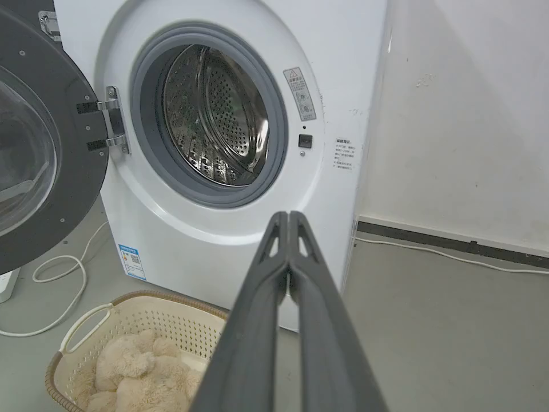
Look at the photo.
depth from camera for the point at column 487, row 38
A) 70.0 cm
B) 112.6 cm
A)

closest to cam between the point at column 175, row 326 and the point at column 148, row 38?
A) the point at column 148, row 38
B) the point at column 175, row 326
A)

Estimate the camera's range to the point at column 254, row 124.
A) 88.3 cm
B) 53.1 cm
C) 31.9 cm
D) 19.2 cm
A)

From where the camera stands, is the point at column 46, row 320 or the point at column 497, row 217 closer?
A) the point at column 497, row 217
B) the point at column 46, row 320
B)

What depth would a depth sensor at the camera report for the point at column 447, row 62?
A) 150.9 cm
B) 75.6 cm
B)

What is the distance between the point at column 447, row 62 and the point at column 497, row 217, measured point to point?
A) 51.9 cm
B) 34.8 cm
A)

